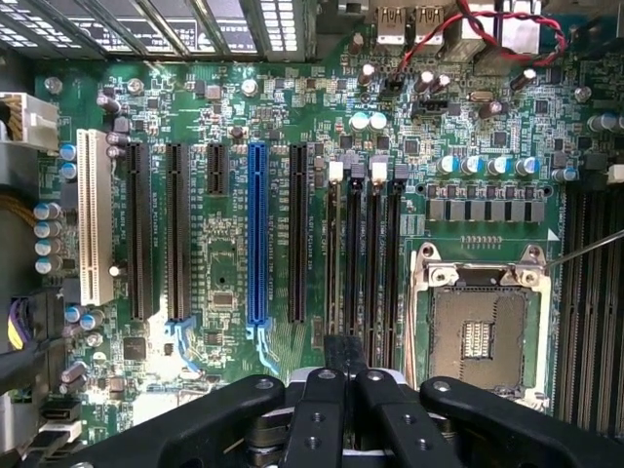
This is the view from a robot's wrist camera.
| bare processor socket (x, y) | (478, 328) |
| motherboard position in the image | (225, 284) |
